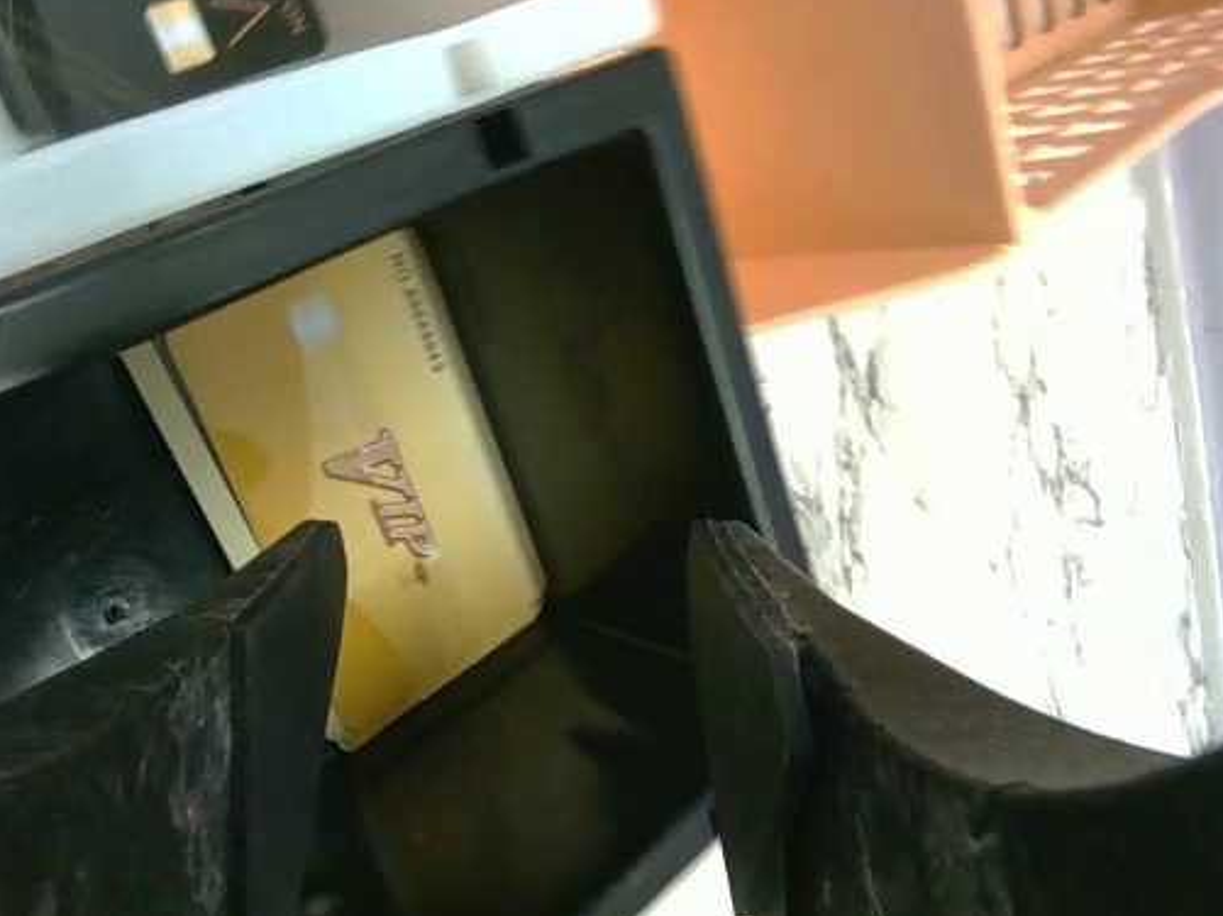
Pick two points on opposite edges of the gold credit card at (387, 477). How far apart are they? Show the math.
Real span: about 5.7 cm
Edges: (231, 555), (487, 428)
Apparent span = sqrt((487 - 231)^2 + (555 - 428)^2) = 286 px
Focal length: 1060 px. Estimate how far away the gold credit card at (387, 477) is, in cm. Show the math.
Depth = focal length * real span / apparent span = 1060 * 5.7 / 286 = 21.1 cm
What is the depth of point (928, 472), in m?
0.342
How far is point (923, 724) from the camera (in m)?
0.076
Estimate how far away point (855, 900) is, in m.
0.073
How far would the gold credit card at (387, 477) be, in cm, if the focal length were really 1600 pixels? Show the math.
Depth = focal length * real span / apparent span = 1600 * 5.7 / 286 = 31.9 cm
